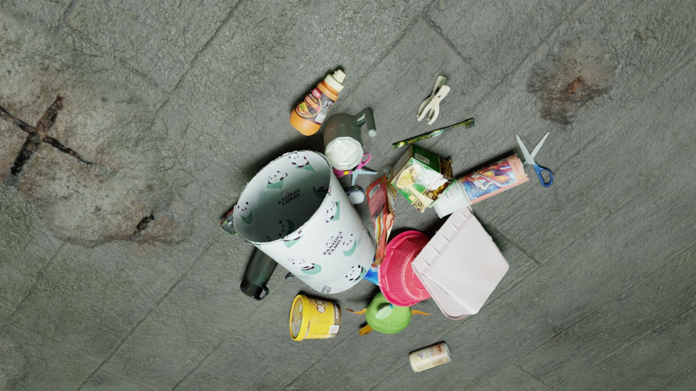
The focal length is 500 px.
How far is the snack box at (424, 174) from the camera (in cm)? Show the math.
Edges: (450, 158), (410, 203)
Physical size ≈ 13.3 cm
Size in pixels = √((450 - 410)² + (203 - 158)²) = 60 px
Distance from the camera = focal length · physical size / size in pixels = 500 · 13.3 / 60 = 110.8 cm
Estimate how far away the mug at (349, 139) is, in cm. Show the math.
Edges: (345, 113), (345, 171)
Physical size ≈ 12.1 cm
Size in pixels = 171 - 113 = 58 px
Distance from the camera = focal length · physical size / size in pixels = 500 · 12.1 / 58 = 104.3 cm
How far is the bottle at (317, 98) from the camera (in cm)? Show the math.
Edges: (344, 72), (296, 130)
Physical size ≈ 15.4 cm
Size in pixels = √((344 - 296)² + (130 - 72)²) = 75 px
Distance from the camera = focal length · physical size / size in pixels = 500 · 15.4 / 75 = 102.7 cm
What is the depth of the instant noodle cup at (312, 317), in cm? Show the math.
Edges: (289, 317), (341, 317)
Physical size ≈ 13.9 cm
Size in pixels = 341 - 289 = 52 px
Distance from the camera = focal length · physical size / size in pixels = 500 · 13.9 / 52 = 133.7 cm
